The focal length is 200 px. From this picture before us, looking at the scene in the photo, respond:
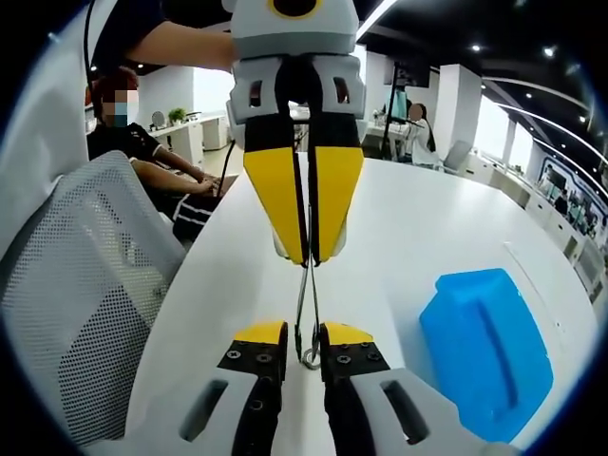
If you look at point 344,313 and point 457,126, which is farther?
point 457,126

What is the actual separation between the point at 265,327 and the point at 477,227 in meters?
0.452

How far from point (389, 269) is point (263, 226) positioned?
17.2 cm

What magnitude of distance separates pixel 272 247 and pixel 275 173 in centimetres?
17.0

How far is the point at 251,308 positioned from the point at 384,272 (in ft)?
0.487

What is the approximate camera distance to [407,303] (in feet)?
0.585

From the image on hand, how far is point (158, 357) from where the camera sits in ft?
0.359

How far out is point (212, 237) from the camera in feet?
0.810

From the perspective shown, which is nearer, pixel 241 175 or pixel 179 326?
pixel 179 326

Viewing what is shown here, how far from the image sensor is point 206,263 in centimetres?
20.7

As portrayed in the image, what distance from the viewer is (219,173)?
2.433 m

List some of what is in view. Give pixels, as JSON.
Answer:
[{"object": "washer", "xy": [310, 359]}, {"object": "tweezers", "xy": [308, 303]}]

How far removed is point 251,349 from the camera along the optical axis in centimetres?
7.4

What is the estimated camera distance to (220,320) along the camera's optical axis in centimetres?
15.4

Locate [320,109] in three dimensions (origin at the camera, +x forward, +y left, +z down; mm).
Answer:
(84, -7, -60)

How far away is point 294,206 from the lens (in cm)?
7.6

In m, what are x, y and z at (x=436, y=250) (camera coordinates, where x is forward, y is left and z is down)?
(0.251, -0.192, 0.026)

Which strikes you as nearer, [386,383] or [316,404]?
[386,383]
